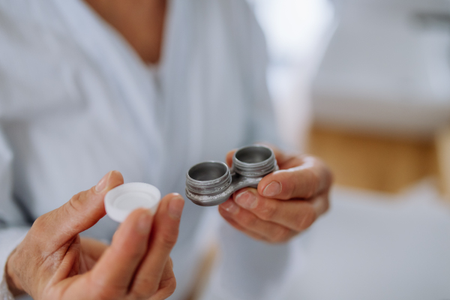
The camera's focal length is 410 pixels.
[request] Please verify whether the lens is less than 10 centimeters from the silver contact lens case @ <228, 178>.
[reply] Nope.
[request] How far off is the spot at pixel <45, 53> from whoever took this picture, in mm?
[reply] 293 millimeters from the camera.
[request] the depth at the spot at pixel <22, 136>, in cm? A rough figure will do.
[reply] 28 centimeters.
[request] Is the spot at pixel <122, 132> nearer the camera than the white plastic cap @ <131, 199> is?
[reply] Nope.
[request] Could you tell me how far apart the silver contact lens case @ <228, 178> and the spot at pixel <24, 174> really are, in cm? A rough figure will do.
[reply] They're about 15 centimeters apart.
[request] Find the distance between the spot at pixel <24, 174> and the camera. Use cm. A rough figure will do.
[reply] About 28 centimeters.
